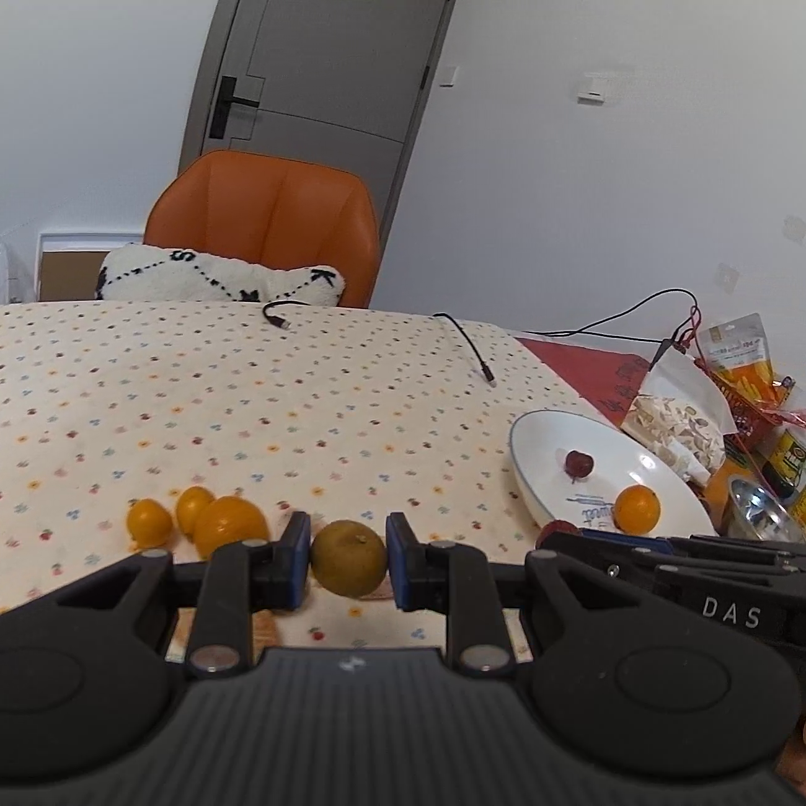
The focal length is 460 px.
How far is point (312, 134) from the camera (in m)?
1.498
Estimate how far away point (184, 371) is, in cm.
37.7
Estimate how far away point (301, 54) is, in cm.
128.5
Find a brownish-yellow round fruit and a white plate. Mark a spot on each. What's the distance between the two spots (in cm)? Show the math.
Brownish-yellow round fruit: pixel (347, 549), depth ≈ 13.3 cm
White plate: pixel (540, 440), depth ≈ 37.7 cm
Offset across the image ≈ 16.6 cm
Depth offset = 37.7 - 13.3 = 24.4 cm
Straight-line distance = √(offset across the image² + depth offset²) = √(16.6² + 24.4²) = 29.5 cm
